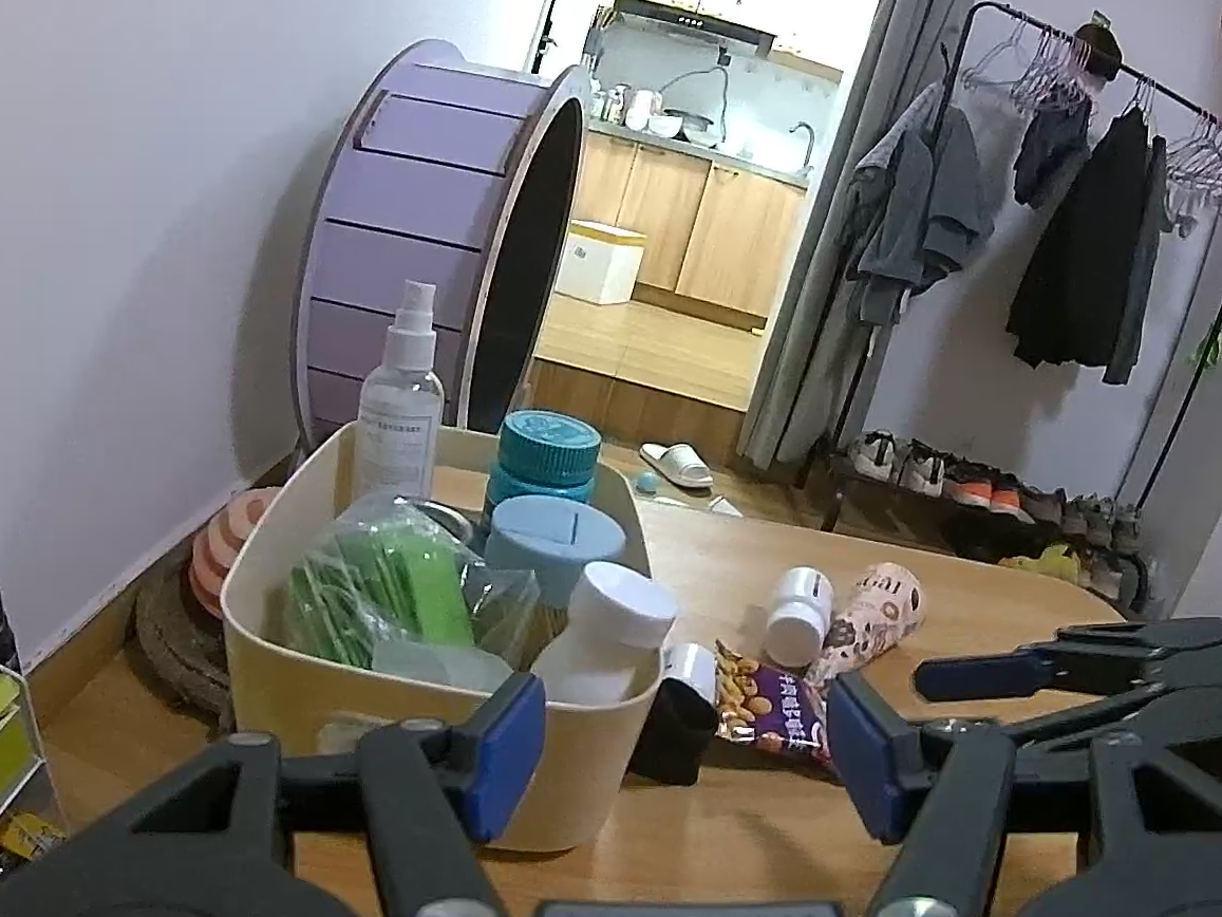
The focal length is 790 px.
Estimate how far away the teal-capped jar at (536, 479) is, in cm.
34.2
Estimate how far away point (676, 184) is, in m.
3.396
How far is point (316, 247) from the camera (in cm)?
98.5
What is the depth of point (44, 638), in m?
0.706
